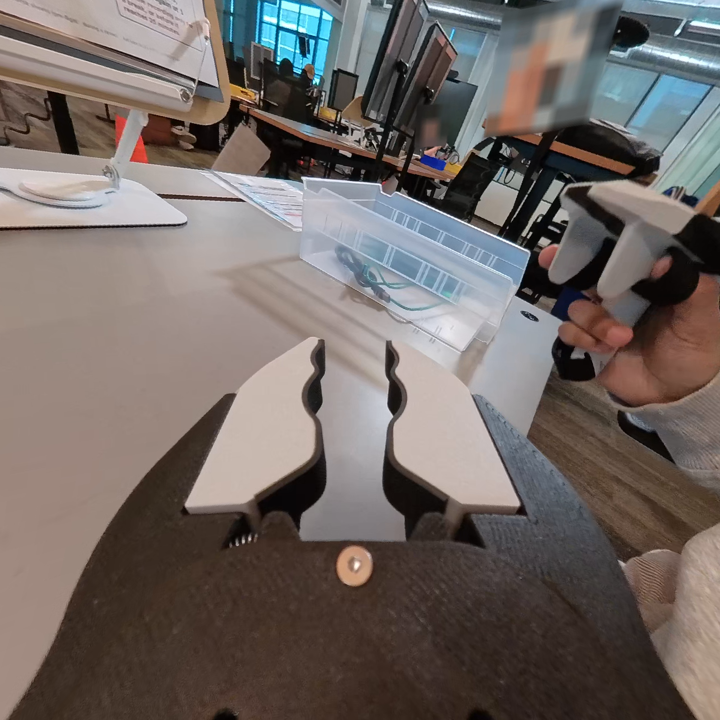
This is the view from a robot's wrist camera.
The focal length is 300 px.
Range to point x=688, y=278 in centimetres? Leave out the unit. 18.4
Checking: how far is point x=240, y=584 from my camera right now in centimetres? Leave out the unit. 4.8
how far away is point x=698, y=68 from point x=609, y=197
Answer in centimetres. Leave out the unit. 702.5
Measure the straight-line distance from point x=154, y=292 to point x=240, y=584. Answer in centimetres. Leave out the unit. 30.6
